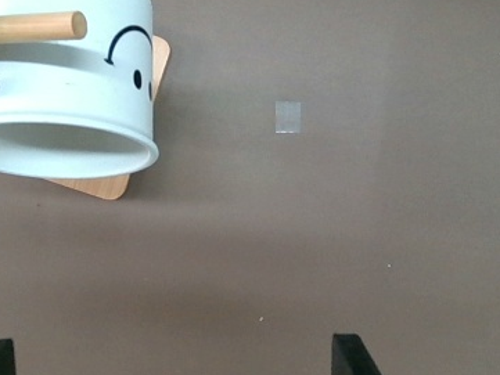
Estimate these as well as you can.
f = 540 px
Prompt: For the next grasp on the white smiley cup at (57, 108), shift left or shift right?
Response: left

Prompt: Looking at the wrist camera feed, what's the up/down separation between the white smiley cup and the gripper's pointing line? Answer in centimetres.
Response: up by 7.2 cm

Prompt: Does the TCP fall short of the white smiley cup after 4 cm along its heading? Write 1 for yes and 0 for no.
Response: 1

